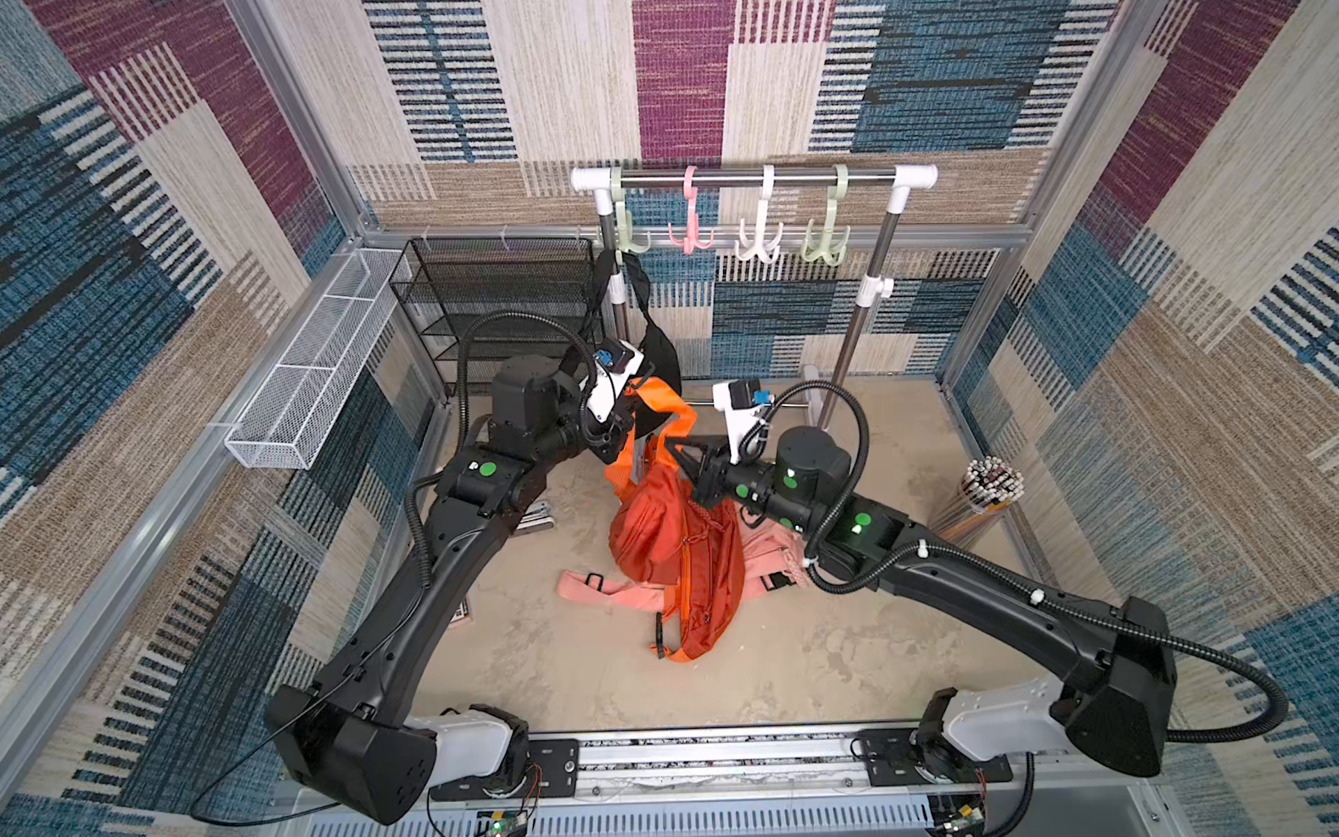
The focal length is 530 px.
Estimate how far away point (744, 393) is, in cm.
57.4
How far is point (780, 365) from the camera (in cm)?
124.0
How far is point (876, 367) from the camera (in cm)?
124.8
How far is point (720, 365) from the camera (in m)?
1.233
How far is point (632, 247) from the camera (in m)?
0.791
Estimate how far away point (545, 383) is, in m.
0.519
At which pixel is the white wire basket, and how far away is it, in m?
(356, 293), 0.907 m
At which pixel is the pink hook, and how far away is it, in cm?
(691, 245), 76.0 cm
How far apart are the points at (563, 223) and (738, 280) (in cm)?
35.5
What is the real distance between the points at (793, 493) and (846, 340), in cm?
45.6
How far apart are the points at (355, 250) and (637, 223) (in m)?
0.486
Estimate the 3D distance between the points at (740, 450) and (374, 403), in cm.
77.1
